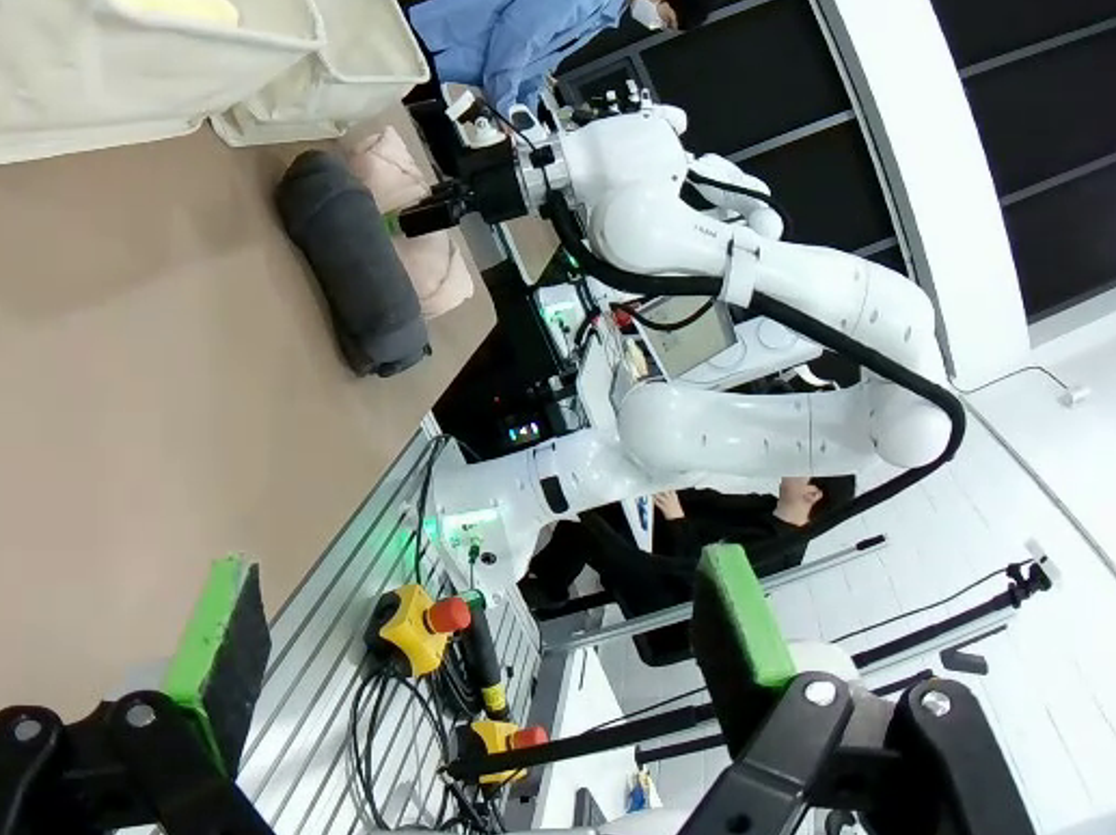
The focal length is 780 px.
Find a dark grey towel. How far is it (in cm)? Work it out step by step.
Location: (329, 212)
Opposite edges: (302, 154), (402, 370)
Size in pixels = sqrt((402 - 302)^2 + (370 - 154)^2) = 238 px
Physical size: about 21.2 cm
Depth = focal length * physical size / size in pixels = 780 * 21.2 / 238 = 69.5 cm
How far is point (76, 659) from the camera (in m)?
0.32
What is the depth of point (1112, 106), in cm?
313.0
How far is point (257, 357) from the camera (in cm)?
56.7
